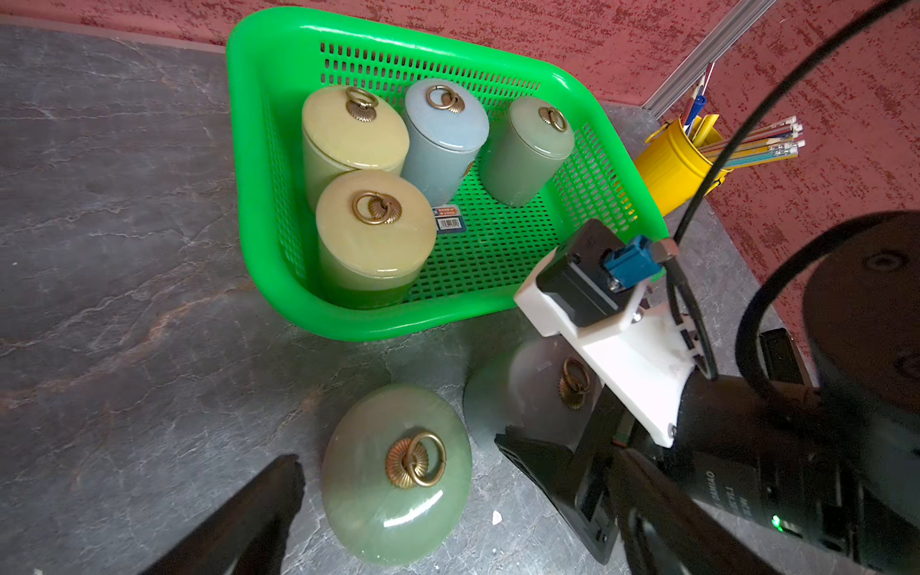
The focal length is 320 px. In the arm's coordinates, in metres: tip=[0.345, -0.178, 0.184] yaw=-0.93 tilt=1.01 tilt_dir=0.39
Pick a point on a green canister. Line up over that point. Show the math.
Green canister: at (399, 473)
Spot straight below the gripper: (398, 468)
Offset right in the picture ≈ 0.001 m
Offset up in the picture ≈ -0.002 m
Picture right, in the arm's axes = (cos(yaw), sin(yaw)) = (cos(-0.93), sin(-0.93)) = (0.598, -0.802)
Picture up, in the arm's axes = (-sin(yaw), cos(yaw)) = (0.802, 0.598)
Move = offset right · picture right + offset up · picture up = 0.001 · (0.598, -0.802) + (-0.002) · (0.802, 0.598) = (-0.001, -0.002) m
Goal = tip + move = (0.345, -0.178) + (-0.001, -0.002) = (0.344, -0.180) m
Distance to move = √((-0.001)² + (-0.002)²) = 0.002 m
Lined up before moving (within 0.02 m)? 0.002 < 0.02, so yes
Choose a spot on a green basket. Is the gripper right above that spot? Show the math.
Green basket: at (243, 199)
Spot straight below the gripper: (398, 468)
Offset right in the picture ≈ -0.100 m
Offset up in the picture ≈ 0.126 m
Picture right, in the arm's axes = (cos(yaw), sin(yaw)) = (cos(-0.93), sin(-0.93)) = (0.598, -0.802)
Picture up, in the arm's axes = (-sin(yaw), cos(yaw)) = (0.802, 0.598)
Move = offset right · picture right + offset up · picture up = -0.100 · (0.598, -0.802) + 0.126 · (0.802, 0.598) = (0.041, 0.156) m
Goal = tip + move = (0.345, -0.178) + (0.041, 0.156) = (0.386, -0.022) m
Distance to move = √(0.041² + 0.156²) = 0.161 m
Lined up (within 0.02 m)? 0.161 ≥ 0.02, so no
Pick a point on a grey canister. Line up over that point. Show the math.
Grey canister: at (527, 392)
Spot straight below the gripper: (398, 468)
Offset right in the picture ≈ 0.083 m
Offset up in the picture ≈ 0.041 m
Picture right, in the arm's axes = (cos(yaw), sin(yaw)) = (cos(-0.93), sin(-0.93)) = (0.598, -0.802)
Picture up, in the arm's axes = (-sin(yaw), cos(yaw)) = (0.802, 0.598)
Move = offset right · picture right + offset up · picture up = 0.083 · (0.598, -0.802) + 0.041 · (0.802, 0.598) = (0.083, -0.042) m
Goal = tip + move = (0.345, -0.178) + (0.083, -0.042) = (0.428, -0.220) m
Distance to move = √(0.083² + (-0.042)²) = 0.093 m
Lined up before moving (within 0.02 m)? 0.093 ≥ 0.02, so no
